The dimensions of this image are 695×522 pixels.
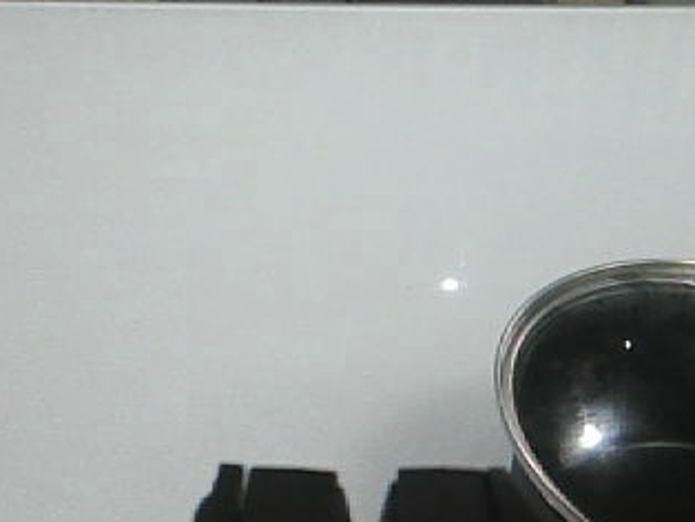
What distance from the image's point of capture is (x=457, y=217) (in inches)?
23.81

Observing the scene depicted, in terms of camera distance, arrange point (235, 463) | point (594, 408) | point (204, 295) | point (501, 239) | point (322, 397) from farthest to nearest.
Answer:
point (501, 239) → point (204, 295) → point (322, 397) → point (235, 463) → point (594, 408)

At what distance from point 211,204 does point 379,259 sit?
0.349 feet

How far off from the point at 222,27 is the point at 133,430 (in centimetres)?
42.5

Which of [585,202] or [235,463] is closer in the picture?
[235,463]

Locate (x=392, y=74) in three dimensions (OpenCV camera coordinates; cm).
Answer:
(3.1, -12.9, 75.2)

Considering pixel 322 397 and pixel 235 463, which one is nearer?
pixel 235 463

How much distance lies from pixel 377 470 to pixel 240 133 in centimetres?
29.8

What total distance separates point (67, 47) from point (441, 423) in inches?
17.56

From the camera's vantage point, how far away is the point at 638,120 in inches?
27.71

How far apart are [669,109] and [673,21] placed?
0.502 ft

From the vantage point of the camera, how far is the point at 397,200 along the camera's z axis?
619 millimetres

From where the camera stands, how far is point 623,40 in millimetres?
804

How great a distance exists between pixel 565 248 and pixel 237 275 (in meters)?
0.176

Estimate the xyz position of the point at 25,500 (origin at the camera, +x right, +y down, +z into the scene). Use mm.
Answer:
(-127, 95, 431)

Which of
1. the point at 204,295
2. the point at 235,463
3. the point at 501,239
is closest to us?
the point at 235,463

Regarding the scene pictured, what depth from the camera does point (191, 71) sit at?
2.451 ft

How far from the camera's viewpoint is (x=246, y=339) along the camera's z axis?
1.689 feet

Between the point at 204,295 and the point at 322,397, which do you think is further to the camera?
the point at 204,295

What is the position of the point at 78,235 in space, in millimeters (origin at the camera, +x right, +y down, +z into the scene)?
(-144, -13, 583)

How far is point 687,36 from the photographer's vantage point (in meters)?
0.814

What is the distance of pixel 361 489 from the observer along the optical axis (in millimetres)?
437

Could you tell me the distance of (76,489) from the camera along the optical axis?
43.6cm
